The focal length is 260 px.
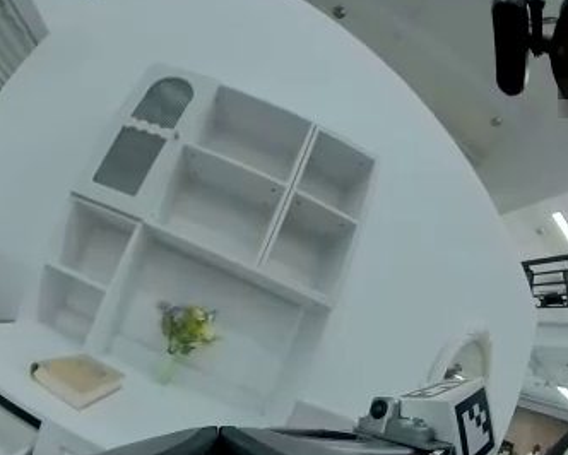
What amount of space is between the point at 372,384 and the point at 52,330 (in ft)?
4.842

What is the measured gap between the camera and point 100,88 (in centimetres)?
117.9

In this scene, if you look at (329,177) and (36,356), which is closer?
(36,356)

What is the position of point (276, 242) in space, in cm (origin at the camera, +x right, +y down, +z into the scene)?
(-3.2, 6.2, 115.5)

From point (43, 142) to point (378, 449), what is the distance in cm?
166.7

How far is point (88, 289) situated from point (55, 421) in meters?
0.716

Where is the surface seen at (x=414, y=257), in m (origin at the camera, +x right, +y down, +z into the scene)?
(0.712, 0.133, 1.405)

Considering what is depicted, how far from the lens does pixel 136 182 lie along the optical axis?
81.4 centimetres

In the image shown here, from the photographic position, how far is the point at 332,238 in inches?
45.97

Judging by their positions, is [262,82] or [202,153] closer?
[202,153]

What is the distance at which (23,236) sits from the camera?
843 millimetres

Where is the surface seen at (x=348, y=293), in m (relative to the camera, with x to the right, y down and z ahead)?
(0.313, 0.301, 1.228)

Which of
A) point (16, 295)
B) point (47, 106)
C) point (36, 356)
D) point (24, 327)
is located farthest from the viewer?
point (47, 106)

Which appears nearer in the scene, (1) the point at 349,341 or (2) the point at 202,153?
(2) the point at 202,153

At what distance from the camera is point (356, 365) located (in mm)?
1145

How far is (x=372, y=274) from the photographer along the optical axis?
1.292 metres

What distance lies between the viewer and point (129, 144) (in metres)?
0.852

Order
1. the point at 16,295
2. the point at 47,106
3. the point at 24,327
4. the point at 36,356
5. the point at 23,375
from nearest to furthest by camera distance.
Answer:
1. the point at 23,375
2. the point at 36,356
3. the point at 24,327
4. the point at 16,295
5. the point at 47,106

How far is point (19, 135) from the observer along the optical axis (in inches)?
38.66

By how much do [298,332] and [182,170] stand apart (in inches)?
32.53

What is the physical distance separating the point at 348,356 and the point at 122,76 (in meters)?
1.879

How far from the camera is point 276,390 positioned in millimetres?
926

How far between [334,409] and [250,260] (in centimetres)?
82.0
